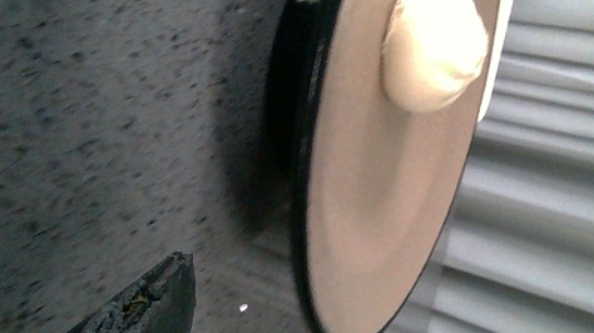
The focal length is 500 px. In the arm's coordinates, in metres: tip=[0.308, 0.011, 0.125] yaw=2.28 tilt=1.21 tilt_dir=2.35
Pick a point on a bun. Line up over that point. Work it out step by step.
Bun: pixel (435, 44)
Going straight down, the gripper lands at: (100, 196)
Gap right in the picture ~ 0.116 m
Gap up in the picture ~ 0.017 m
Picture right, in the arm's axes = (cos(yaw), sin(yaw)) = (cos(2.28), sin(2.28)) = (-0.651, 0.759)
Picture up, in the arm's axes = (-sin(yaw), cos(yaw)) = (-0.759, -0.651)
Move = gap right * picture right + gap up * picture up = 0.116 * (-0.651, 0.759) + 0.017 * (-0.759, -0.651) = (-0.088, 0.077) m
Target = tip + move = (0.308, 0.011) + (-0.088, 0.077) = (0.220, 0.088) m
Length of the move = sqrt((-0.088)**2 + 0.077**2) = 0.117 m
Lined up before the move (within 0.02 m)? 0.117 >= 0.02, so no
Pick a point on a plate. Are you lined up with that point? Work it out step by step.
Plate: pixel (366, 214)
Going straight down, the gripper lands at: (100, 196)
Gap right in the picture ~ 0.113 m
Gap up in the picture ~ -0.065 m
Picture right, in the arm's axes = (cos(yaw), sin(yaw)) = (cos(2.28), sin(2.28)) = (-0.651, 0.759)
Picture up, in the arm's axes = (-sin(yaw), cos(yaw)) = (-0.759, -0.651)
Move = gap right * picture right + gap up * picture up = 0.113 * (-0.651, 0.759) + (-0.065) * (-0.759, -0.651) = (-0.024, 0.128) m
Target = tip + move = (0.308, 0.011) + (-0.024, 0.128) = (0.284, 0.139) m
Length of the move = sqrt((-0.024)**2 + 0.128**2) = 0.130 m
Lined up (within 0.02 m)? 0.130 >= 0.02, so no
